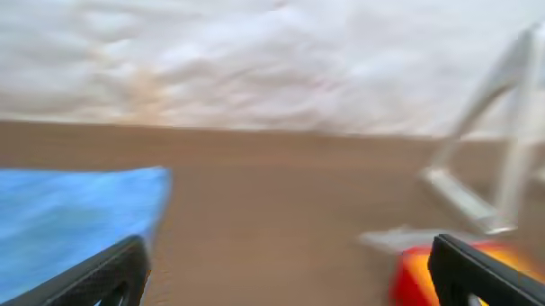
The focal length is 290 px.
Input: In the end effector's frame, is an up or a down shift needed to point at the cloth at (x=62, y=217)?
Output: Down
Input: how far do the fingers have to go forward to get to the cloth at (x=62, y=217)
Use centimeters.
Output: 17.6 centimeters
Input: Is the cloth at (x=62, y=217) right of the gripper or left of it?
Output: Left
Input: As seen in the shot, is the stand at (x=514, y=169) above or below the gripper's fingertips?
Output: Above
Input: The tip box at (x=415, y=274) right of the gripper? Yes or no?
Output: Yes
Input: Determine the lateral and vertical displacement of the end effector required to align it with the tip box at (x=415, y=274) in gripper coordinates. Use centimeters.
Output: Right: 11.3 centimeters; down: 14.7 centimeters
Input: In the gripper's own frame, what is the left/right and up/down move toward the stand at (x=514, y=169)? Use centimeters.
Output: Right: 29.3 centimeters; down: 12.7 centimeters
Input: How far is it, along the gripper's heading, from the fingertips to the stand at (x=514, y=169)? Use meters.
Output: 0.279 meters
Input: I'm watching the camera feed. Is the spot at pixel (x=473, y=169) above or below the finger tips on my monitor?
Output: Above
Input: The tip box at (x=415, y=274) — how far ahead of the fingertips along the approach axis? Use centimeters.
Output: 11.9 centimeters
